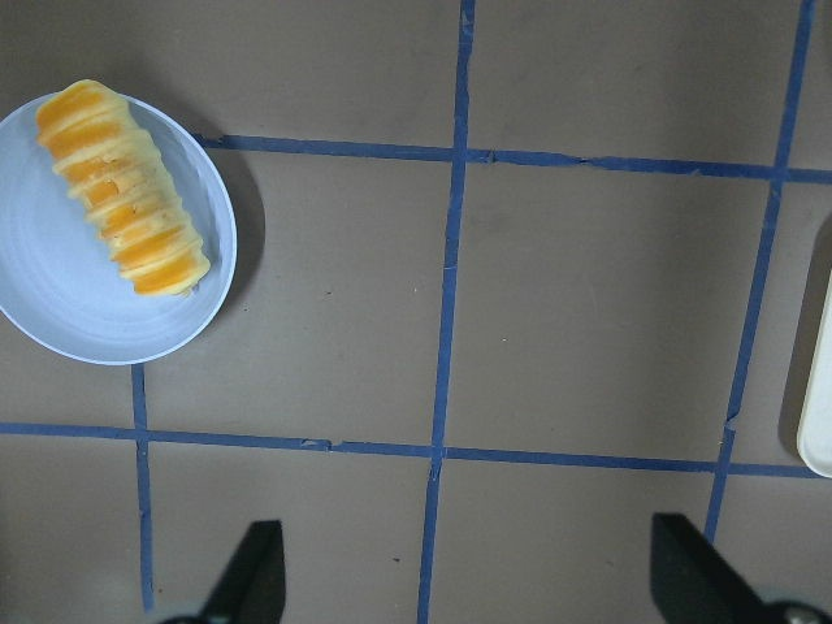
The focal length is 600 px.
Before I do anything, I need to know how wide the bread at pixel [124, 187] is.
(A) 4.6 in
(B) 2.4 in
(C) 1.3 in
B
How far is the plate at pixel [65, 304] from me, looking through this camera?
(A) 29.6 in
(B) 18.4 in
B
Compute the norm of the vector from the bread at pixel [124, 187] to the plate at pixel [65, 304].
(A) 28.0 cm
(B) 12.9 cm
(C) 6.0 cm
B
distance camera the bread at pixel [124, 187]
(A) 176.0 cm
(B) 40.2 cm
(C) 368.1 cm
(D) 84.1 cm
B
